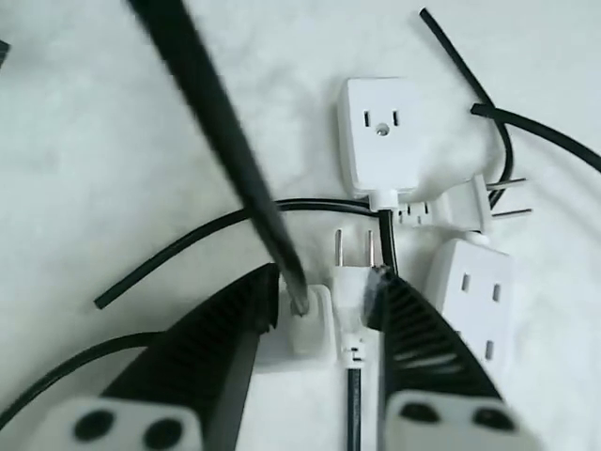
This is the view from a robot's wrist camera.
Which one is less deep in the scene, the spot at pixel (305, 96) or the spot at pixel (102, 224)?

The spot at pixel (102, 224).

Which one is less deep in the scene, the spot at pixel (111, 187) or the spot at pixel (425, 348)?

The spot at pixel (425, 348).

Which one is less deep in the scene, the spot at pixel (145, 229) or the spot at pixel (294, 87)?

The spot at pixel (145, 229).

